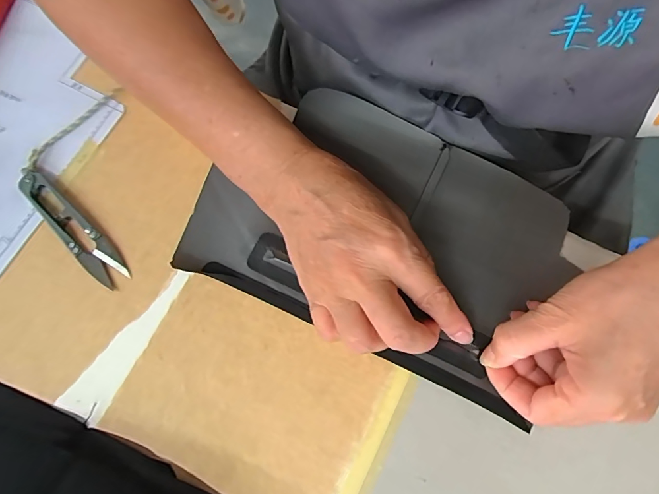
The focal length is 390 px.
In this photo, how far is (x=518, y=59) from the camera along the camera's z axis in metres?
0.189

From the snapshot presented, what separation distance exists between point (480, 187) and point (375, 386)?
16.2cm

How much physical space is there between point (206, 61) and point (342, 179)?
0.383 ft

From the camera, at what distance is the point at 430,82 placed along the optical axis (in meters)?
0.219

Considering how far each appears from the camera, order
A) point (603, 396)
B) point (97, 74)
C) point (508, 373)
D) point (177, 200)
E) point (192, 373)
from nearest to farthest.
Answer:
point (603, 396) < point (508, 373) < point (192, 373) < point (177, 200) < point (97, 74)

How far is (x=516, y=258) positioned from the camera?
272 mm

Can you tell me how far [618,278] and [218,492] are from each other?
0.855 ft

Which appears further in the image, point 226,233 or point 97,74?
point 97,74

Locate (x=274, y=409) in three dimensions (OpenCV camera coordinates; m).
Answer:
(-0.035, 0.105, 0.257)

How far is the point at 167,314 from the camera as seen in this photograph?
278mm

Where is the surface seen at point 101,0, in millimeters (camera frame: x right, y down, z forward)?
(-136, -148, 252)

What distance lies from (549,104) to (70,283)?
0.327 m

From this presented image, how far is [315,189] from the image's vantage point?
242mm

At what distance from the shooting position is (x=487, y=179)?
0.941 feet

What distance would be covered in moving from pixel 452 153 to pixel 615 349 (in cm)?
17.0

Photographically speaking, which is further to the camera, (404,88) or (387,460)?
(404,88)

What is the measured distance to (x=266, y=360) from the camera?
265mm

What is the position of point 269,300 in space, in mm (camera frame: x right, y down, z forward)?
(-41, 37, 278)

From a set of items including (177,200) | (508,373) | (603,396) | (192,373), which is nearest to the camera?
(603,396)

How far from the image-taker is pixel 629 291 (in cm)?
18.3

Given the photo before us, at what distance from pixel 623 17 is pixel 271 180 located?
0.200m

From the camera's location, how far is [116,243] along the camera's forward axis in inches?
11.57

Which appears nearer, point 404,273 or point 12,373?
point 404,273
